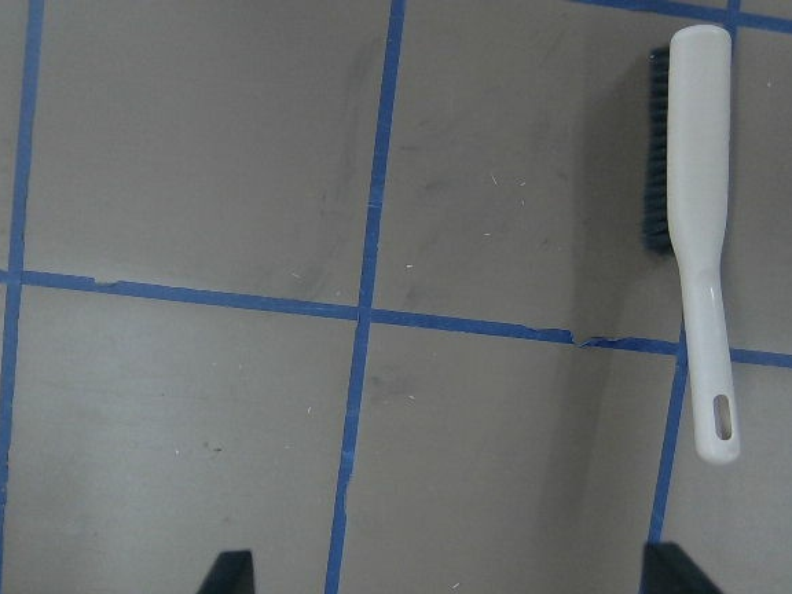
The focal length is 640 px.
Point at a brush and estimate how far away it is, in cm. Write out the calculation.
Pixel: (688, 165)
Edges: (684, 29), (692, 405)
Span in the image = sqrt((692 - 684)^2 + (405 - 29)^2) = 376 px
Actual span: about 23.7 cm
Depth = focal length * actual span / span in the image = 640 * 23.7 / 376 = 40.3 cm
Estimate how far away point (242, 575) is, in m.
0.135
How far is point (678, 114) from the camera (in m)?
0.404
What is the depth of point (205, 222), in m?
0.446
